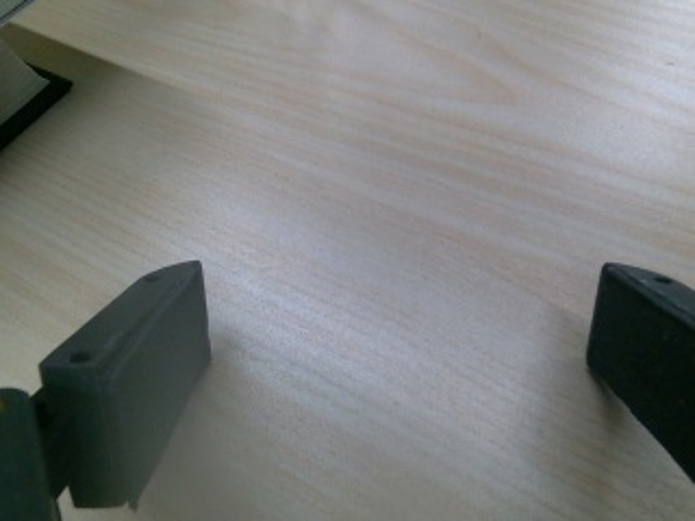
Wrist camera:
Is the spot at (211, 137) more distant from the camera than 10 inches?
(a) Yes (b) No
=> (b) No
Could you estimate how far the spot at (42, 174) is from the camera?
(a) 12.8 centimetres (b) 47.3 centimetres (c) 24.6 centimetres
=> (a) 12.8 centimetres
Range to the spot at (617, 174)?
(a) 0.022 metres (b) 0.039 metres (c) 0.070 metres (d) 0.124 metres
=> (d) 0.124 metres
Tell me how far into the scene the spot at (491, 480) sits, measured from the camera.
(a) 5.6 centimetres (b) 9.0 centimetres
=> (b) 9.0 centimetres
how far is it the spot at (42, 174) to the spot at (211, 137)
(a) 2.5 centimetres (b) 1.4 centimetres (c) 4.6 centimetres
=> (c) 4.6 centimetres
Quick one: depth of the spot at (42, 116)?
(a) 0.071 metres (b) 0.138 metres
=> (b) 0.138 metres
